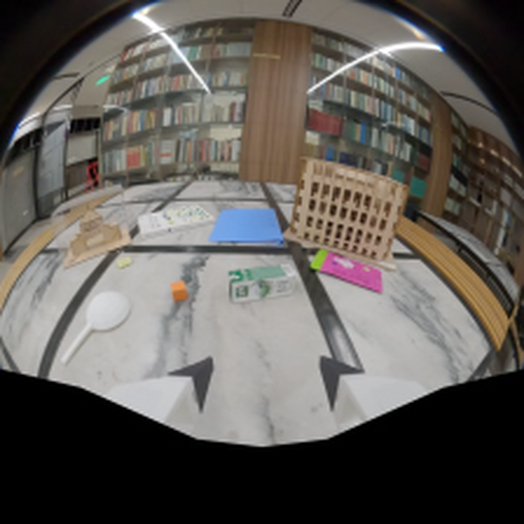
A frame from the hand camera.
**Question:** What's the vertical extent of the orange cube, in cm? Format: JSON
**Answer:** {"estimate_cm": 2.9}

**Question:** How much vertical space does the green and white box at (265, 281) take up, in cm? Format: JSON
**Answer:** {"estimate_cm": 5.3}

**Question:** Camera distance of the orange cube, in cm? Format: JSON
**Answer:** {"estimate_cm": 37.1}

